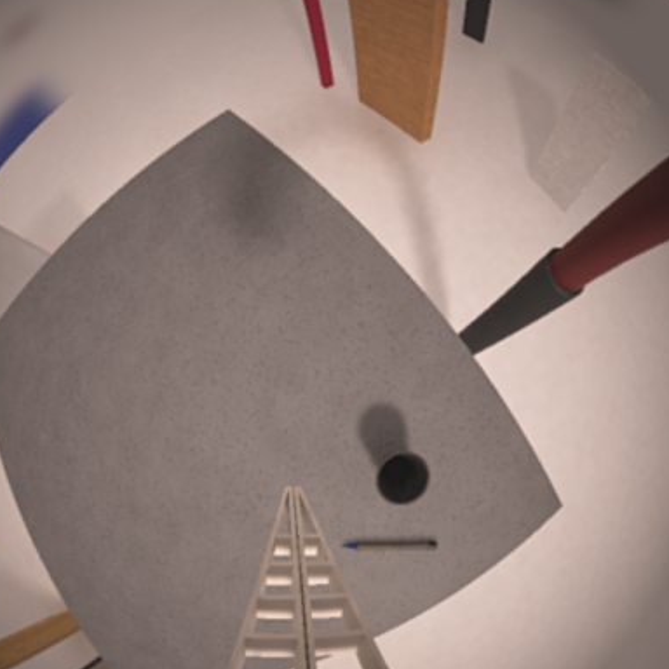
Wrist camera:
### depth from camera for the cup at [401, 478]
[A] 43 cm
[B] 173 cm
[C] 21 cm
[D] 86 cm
[A] 43 cm

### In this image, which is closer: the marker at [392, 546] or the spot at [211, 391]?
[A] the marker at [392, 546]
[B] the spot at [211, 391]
[A] the marker at [392, 546]

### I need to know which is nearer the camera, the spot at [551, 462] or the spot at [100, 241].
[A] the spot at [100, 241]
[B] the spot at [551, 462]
[A] the spot at [100, 241]

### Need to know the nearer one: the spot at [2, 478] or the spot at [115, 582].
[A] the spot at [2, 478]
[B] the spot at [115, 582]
[B] the spot at [115, 582]

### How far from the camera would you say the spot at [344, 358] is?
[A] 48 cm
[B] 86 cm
[A] 48 cm

